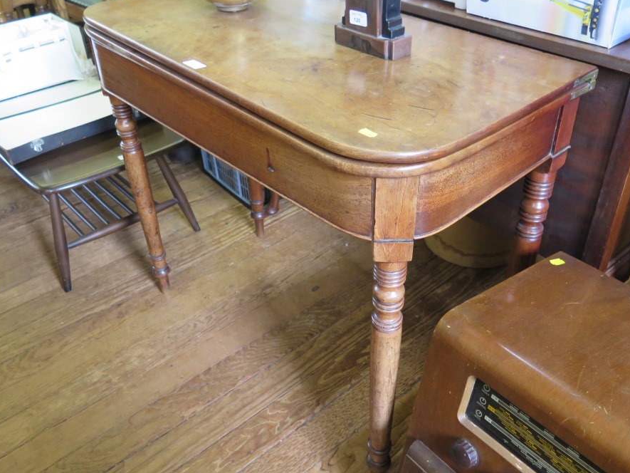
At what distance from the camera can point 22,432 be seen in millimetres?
1406

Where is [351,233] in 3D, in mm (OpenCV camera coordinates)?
(54, -5, 890)

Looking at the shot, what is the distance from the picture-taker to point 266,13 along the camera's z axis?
1.31 meters

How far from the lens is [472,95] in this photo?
0.92 metres

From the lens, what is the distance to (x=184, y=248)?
6.39ft

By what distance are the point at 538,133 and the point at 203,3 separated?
32.5 inches

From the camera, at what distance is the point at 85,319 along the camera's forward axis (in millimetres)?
1698

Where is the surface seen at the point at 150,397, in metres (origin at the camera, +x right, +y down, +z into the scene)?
(-0.40, 0.39, 1.48)

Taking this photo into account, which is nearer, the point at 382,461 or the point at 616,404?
the point at 616,404

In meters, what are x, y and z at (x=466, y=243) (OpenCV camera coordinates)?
(0.45, 0.02, 1.76)

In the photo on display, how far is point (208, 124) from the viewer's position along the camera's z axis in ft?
3.55

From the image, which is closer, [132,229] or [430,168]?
[430,168]

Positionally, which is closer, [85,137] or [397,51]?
[397,51]

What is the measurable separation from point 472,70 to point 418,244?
0.99m

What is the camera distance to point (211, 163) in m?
2.26

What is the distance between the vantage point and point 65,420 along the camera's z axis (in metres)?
1.43

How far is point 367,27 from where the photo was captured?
1.05 meters

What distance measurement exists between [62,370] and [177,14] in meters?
0.93

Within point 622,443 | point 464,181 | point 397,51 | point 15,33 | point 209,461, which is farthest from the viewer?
point 15,33

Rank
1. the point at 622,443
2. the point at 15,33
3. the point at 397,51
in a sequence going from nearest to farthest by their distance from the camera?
the point at 622,443, the point at 397,51, the point at 15,33

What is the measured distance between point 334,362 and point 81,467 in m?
0.63

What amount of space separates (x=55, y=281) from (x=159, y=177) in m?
0.64

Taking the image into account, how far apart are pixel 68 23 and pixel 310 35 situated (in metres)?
1.27
